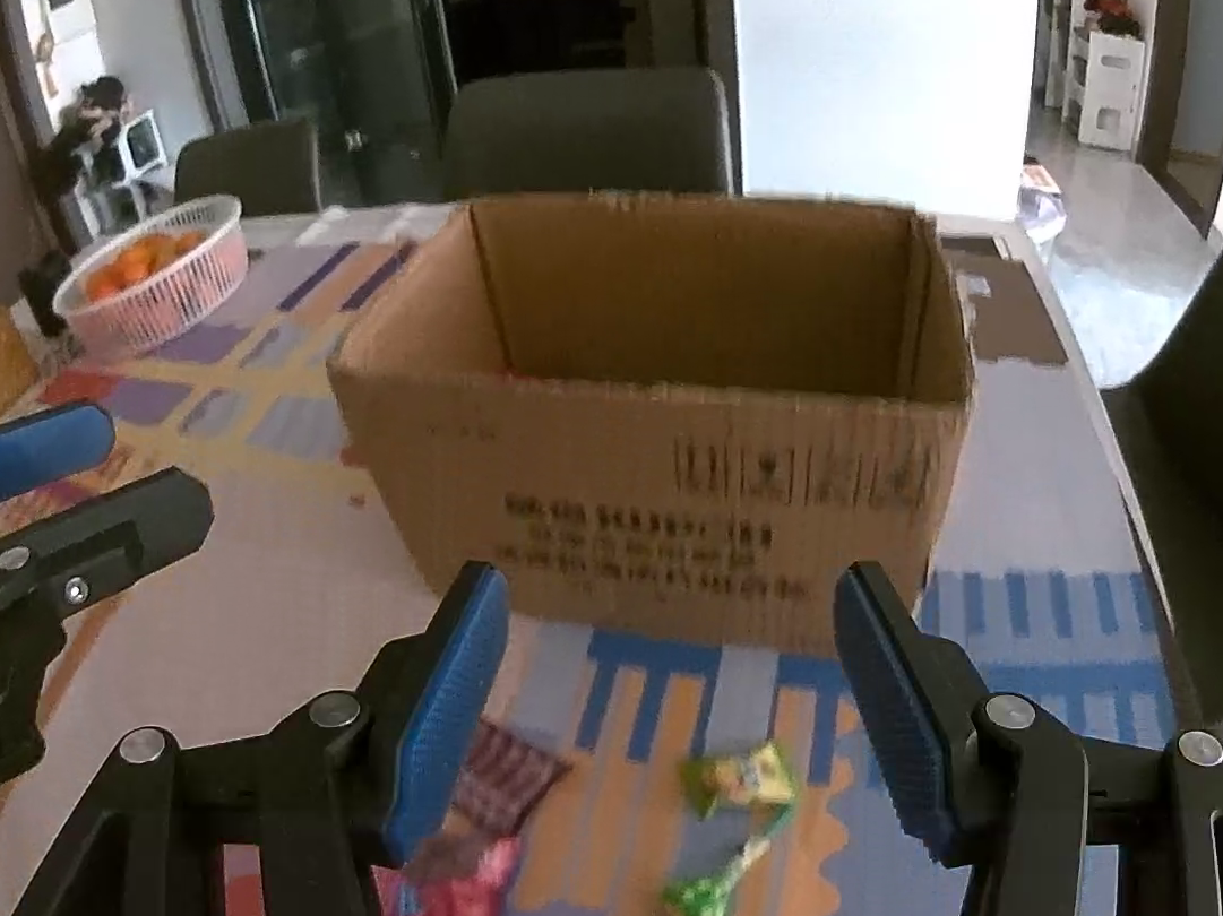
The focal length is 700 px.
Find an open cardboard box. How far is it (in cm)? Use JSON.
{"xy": [661, 466], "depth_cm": 22.9}
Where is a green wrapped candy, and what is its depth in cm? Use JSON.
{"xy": [706, 892], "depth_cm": 19.5}
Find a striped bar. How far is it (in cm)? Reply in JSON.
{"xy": [501, 778], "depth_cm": 24.7}
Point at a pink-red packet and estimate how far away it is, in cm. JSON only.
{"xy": [446, 898], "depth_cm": 19.9}
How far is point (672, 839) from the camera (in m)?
0.231
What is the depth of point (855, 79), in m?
1.250
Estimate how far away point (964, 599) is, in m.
0.305
